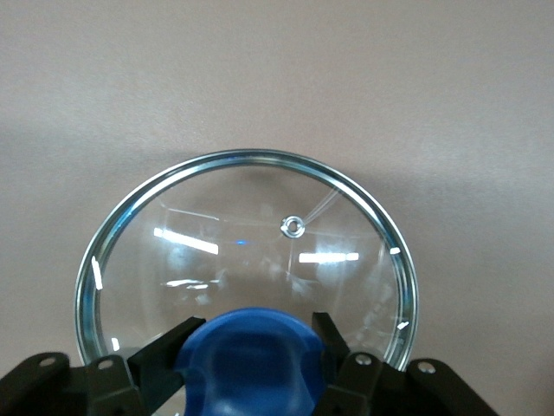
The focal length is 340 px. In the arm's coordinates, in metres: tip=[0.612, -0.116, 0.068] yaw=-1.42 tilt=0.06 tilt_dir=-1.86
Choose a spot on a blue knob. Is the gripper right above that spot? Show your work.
Blue knob: pixel (251, 358)
Going straight down, the gripper lands at: (258, 338)
Error right in the image ≈ -0.002 m
Error up in the image ≈ 0.011 m (measured parallel to the ground, though from here the point appears below the landing spot)
Image right, in the arm's axes = (cos(yaw), sin(yaw)) = (cos(-1.42), sin(-1.42)) = (0.150, -0.989)
Image up, in the arm's axes = (-sin(yaw), cos(yaw)) = (0.989, 0.150)
Move = error right × image right + error up × image up = -0.002 × (0.150, -0.989) + 0.011 × (0.989, 0.150) = (0.011, 0.004) m
Goal = tip + move = (0.612, -0.116) + (0.011, 0.004) = (0.623, -0.112) m
Distance to move = √(0.011² + 0.004²) = 0.012 m
Lined up (within 0.02 m)? 0.012 < 0.02, so yes
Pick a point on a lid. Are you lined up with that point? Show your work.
Lid: pixel (260, 251)
Going straight down, the gripper lands at: (258, 338)
Error right in the image ≈ 0.001 m
Error up in the image ≈ 0.029 m
Image right, in the arm's axes = (cos(yaw), sin(yaw)) = (cos(-1.42), sin(-1.42)) = (0.150, -0.989)
Image up, in the arm's axes = (-sin(yaw), cos(yaw)) = (0.989, 0.150)
Move = error right × image right + error up × image up = 0.001 × (0.150, -0.989) + 0.029 × (0.989, 0.150) = (0.029, 0.003) m
Goal = tip + move = (0.612, -0.116) + (0.029, 0.003) = (0.641, -0.113) m
Distance to move = √(0.029² + 0.003²) = 0.029 m
Lined up (within 0.02 m)? 0.029 ≥ 0.02, so no
